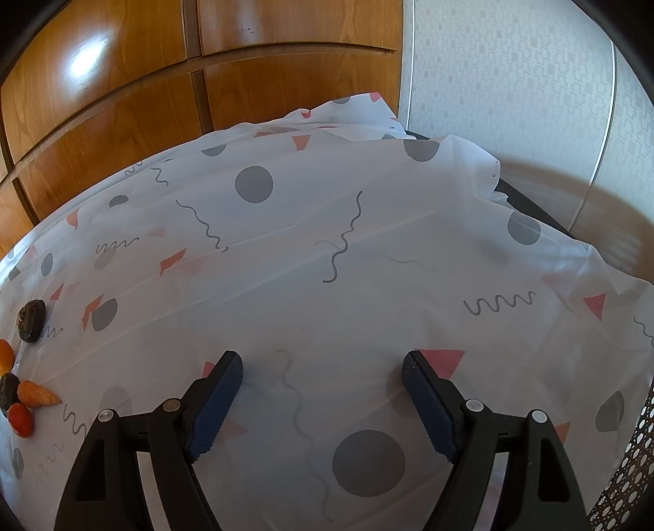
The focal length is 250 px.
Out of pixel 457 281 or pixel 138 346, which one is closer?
pixel 138 346

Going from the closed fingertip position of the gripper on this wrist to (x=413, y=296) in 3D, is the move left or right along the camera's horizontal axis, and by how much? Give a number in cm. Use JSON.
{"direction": "right", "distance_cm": 5.3}

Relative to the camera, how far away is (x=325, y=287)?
14.7cm

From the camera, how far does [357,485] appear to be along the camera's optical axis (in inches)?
3.06

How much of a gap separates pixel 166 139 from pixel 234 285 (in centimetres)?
33.0

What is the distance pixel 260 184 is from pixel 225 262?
6.7cm

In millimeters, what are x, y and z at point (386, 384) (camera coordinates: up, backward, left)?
(-47, -108, -31)

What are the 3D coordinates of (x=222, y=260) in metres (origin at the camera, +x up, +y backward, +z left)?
(0.017, -0.165, 0.068)

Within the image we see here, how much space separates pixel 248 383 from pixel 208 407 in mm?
41

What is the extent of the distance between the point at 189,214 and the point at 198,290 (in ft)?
0.29

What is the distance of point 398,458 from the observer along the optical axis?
0.277ft

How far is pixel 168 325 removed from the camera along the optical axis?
0.430ft

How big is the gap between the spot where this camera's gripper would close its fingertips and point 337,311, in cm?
2.4

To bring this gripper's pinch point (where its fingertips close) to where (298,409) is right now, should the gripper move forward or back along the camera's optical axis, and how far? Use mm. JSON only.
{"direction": "back", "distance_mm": 27}

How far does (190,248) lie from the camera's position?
179 millimetres

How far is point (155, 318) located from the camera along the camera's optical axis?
134 mm

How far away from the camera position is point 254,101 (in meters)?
0.32

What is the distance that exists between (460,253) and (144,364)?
222mm

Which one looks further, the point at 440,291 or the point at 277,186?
the point at 277,186

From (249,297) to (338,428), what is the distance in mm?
88

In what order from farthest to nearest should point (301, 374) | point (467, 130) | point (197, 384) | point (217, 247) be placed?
1. point (467, 130)
2. point (217, 247)
3. point (301, 374)
4. point (197, 384)

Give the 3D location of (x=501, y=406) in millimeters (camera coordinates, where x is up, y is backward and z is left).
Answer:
(-62, -92, -91)

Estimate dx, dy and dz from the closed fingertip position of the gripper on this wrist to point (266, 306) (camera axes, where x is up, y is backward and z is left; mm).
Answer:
(24, -10, 32)

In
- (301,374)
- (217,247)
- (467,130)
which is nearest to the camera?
(301,374)

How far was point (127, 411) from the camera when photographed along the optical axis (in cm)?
9.4

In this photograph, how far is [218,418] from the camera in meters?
0.07

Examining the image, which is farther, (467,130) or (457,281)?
(467,130)
